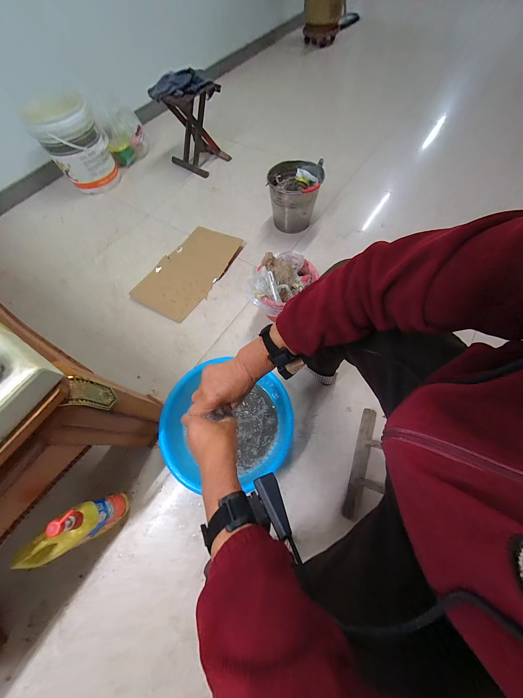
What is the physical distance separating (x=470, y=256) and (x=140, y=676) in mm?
1091

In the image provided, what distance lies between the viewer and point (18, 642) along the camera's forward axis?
608mm

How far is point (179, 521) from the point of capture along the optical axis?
690 mm

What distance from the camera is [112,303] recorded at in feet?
3.336

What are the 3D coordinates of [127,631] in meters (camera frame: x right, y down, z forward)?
(-0.356, 0.749, 0.606)

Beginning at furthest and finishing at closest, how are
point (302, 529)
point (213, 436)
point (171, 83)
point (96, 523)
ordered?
point (171, 83), point (302, 529), point (96, 523), point (213, 436)

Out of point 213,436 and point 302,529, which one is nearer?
point 213,436

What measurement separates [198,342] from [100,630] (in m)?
0.860

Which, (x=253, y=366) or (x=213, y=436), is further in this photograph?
(x=253, y=366)

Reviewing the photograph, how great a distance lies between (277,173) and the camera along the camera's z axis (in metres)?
1.027

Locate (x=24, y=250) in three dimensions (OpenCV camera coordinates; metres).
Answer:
(-1.246, -0.518, 1.199)

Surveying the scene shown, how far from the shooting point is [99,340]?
3.051 feet

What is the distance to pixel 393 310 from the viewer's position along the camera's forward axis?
260 mm

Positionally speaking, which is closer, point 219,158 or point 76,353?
point 76,353

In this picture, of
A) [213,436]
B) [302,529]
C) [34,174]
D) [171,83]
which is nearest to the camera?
[213,436]

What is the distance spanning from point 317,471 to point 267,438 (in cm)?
18.3

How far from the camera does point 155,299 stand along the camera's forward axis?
99.4cm

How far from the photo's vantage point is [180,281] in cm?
102.2

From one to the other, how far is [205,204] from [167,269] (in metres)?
0.502

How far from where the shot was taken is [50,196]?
1.308 meters

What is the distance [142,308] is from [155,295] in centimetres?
7.6

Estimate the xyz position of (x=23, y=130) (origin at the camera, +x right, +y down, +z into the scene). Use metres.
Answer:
(-1.168, -1.074, 1.122)

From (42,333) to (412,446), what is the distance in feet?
4.273
